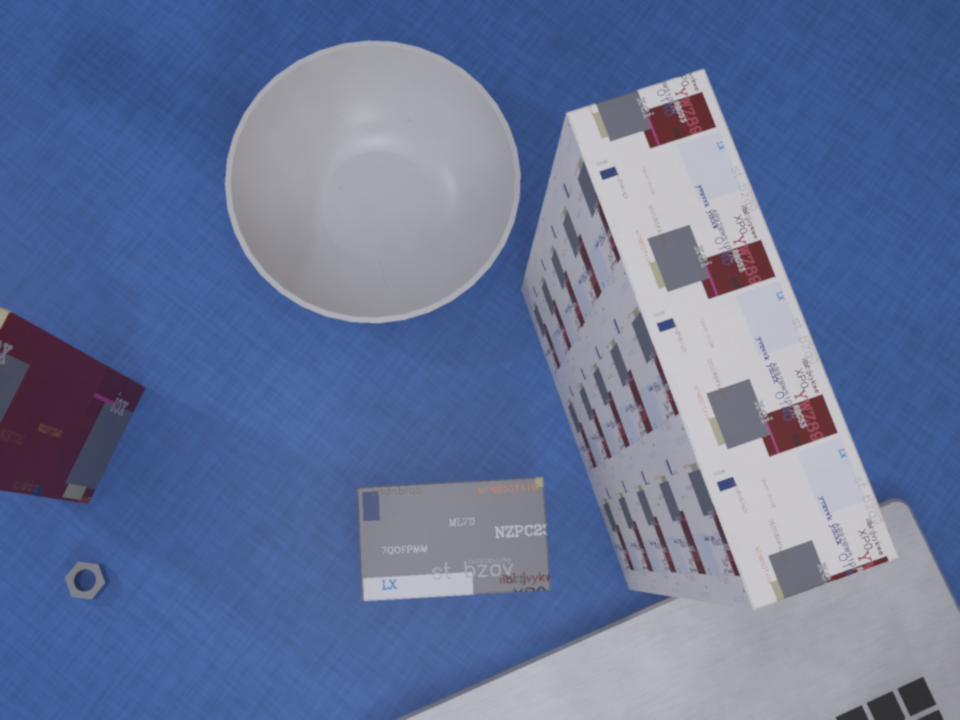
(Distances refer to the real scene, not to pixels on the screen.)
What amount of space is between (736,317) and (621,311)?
0.048 meters

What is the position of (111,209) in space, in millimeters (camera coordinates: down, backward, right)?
(-89, -677, -218)

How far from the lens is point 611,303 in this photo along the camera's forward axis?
440 mm

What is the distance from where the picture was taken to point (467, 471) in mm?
656

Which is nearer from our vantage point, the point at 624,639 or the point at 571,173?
the point at 571,173

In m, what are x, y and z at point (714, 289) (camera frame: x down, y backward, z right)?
(-0.024, -0.397, 0.081)

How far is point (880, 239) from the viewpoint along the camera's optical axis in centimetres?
68.6

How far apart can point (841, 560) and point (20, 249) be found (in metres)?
0.504

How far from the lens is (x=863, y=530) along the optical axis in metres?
0.384

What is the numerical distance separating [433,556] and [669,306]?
0.815 ft

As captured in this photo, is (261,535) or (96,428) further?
(261,535)

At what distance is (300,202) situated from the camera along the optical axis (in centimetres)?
67.4

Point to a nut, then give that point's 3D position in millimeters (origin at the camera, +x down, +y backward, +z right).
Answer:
(75, 580), at (122, -633, -224)

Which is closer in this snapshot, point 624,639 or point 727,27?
point 624,639

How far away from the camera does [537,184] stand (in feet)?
2.252

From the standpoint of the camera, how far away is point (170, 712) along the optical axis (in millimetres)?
629

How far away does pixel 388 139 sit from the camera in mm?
684

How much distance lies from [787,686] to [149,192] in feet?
1.516
